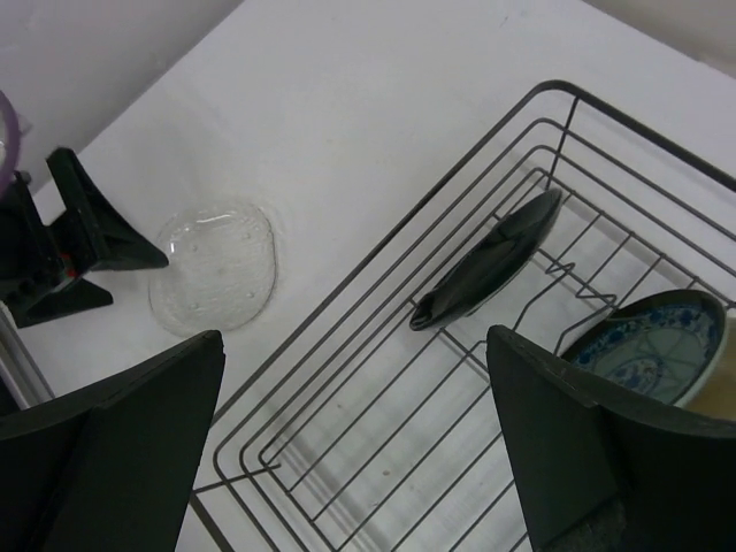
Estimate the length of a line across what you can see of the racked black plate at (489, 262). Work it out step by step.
Real size: about 12.9 cm
Opposite edges: (425, 329), (562, 195)
Size in pixels = sqrt((562 - 425)^2 + (329 - 195)^2) = 192 px
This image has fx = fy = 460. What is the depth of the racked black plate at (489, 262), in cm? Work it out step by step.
Distance = focal length * real size / size in pixels = 460 * 12.9 / 192 = 30.9 cm
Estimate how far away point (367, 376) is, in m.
0.416
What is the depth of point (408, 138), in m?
0.478
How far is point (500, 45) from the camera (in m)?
0.488
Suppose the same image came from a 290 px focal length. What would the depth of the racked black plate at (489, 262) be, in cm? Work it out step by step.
Distance = focal length * real size / size in pixels = 290 * 12.9 / 192 = 19.5 cm
